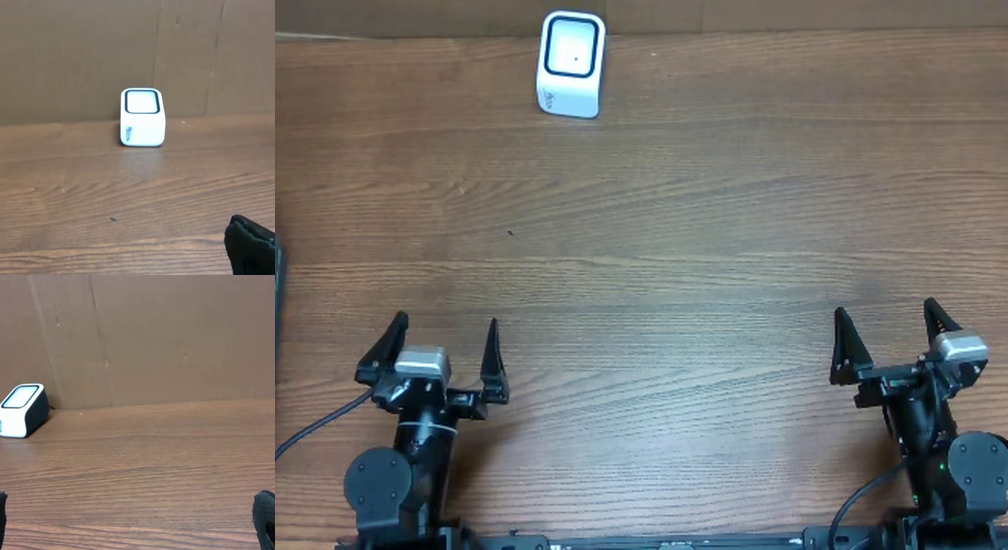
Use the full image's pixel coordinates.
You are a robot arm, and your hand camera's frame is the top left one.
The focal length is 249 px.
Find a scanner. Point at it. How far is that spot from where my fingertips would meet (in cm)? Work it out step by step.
Where the fingertips would meet: at (103, 226), depth ~ 9.5 cm
Scanner: at (142, 117), depth ~ 49.6 cm
Ahead = object depth - fingertip depth = 49.6 - 9.5 = 40.1 cm
Right of the fingertips ~ 7.4 cm
Down from the fingertips ~ -7.6 cm
Straight-line distance = sqrt(ahead**2 + right**2 + down**2) = sqrt(40.1**2 + 7.4**2 + (-7.6)**2) = 41.5 cm
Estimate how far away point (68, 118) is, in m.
0.64
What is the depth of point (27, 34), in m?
0.55
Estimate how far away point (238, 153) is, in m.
0.49
